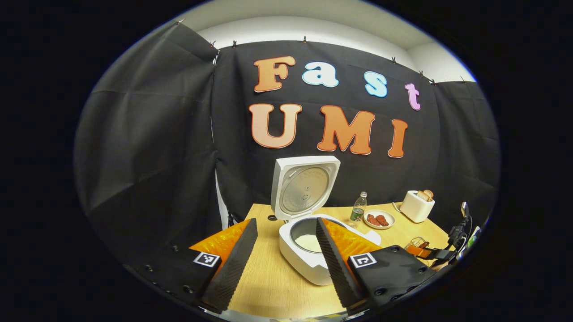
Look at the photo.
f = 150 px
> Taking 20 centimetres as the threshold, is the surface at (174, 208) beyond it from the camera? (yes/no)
yes
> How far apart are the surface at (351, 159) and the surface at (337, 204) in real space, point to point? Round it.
36 centimetres or so.
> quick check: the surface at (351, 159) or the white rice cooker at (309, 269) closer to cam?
The white rice cooker at (309, 269) is closer.
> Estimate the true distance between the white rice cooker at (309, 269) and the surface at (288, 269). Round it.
Just about 15 centimetres.
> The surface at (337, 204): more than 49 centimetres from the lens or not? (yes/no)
yes
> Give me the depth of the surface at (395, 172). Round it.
Estimated at 80 centimetres.
